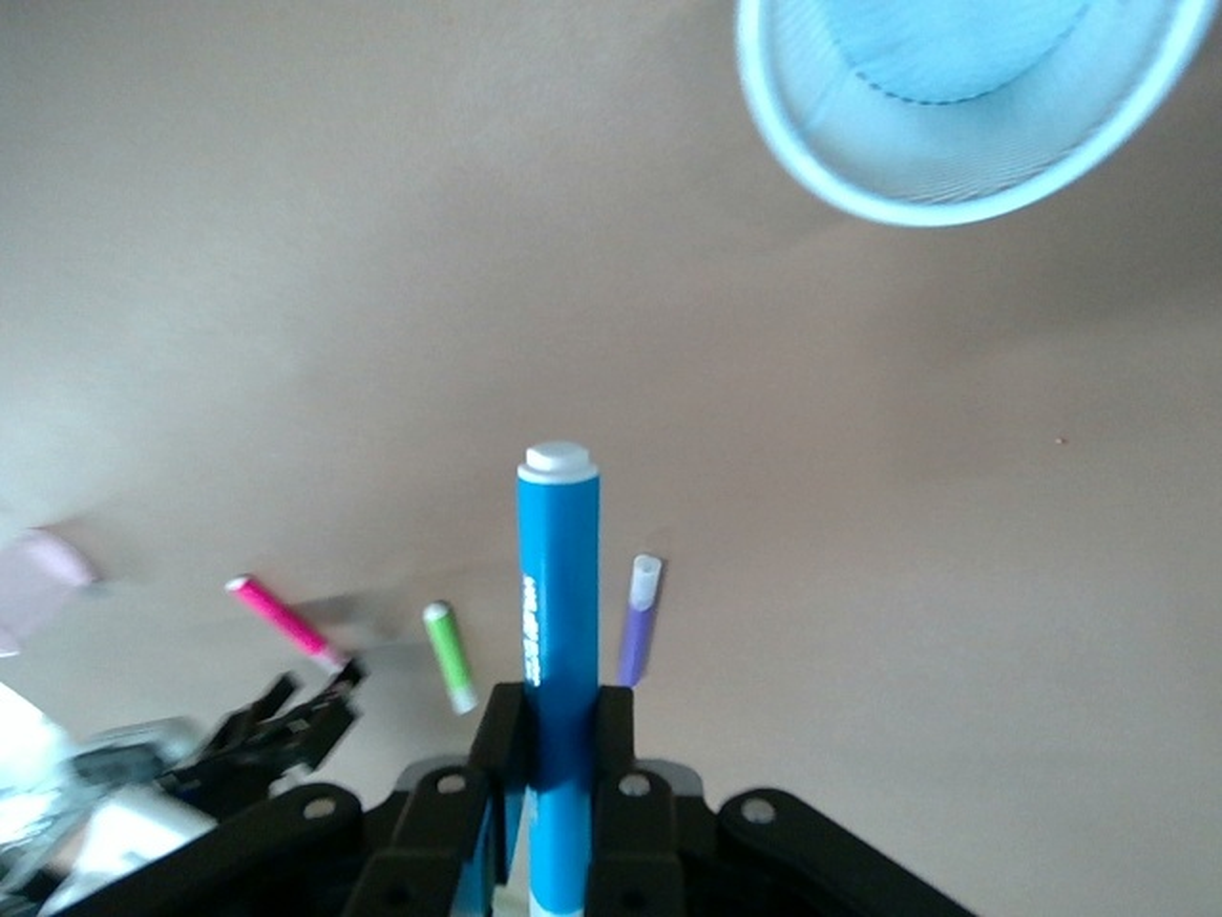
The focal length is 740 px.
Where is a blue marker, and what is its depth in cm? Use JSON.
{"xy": [558, 478], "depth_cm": 13.5}
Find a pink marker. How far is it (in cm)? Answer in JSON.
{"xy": [243, 587], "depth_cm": 65.1}
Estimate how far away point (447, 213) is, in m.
0.34
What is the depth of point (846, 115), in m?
0.22
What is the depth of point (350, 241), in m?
0.37
